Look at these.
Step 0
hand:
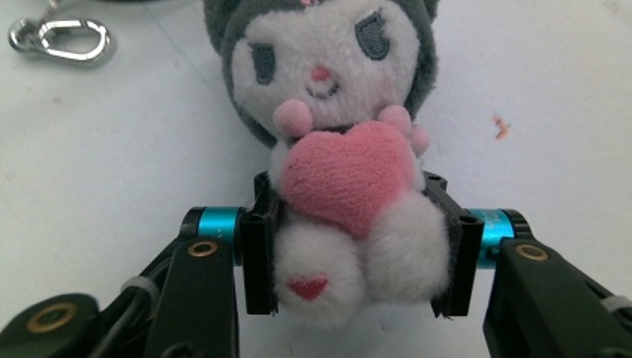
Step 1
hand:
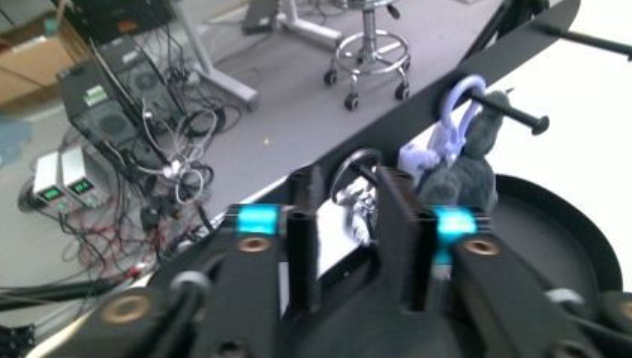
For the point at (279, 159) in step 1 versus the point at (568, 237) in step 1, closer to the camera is the point at (568, 237) in step 1.
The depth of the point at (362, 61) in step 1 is 148.6cm.
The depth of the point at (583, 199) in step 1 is 30.4cm.
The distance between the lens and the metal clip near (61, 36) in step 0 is 16.5cm.
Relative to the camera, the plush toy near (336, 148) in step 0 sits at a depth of 7.4cm.
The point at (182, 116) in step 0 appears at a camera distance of 15.0cm.
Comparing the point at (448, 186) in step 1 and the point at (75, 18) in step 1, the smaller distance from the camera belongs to the point at (448, 186) in step 1.
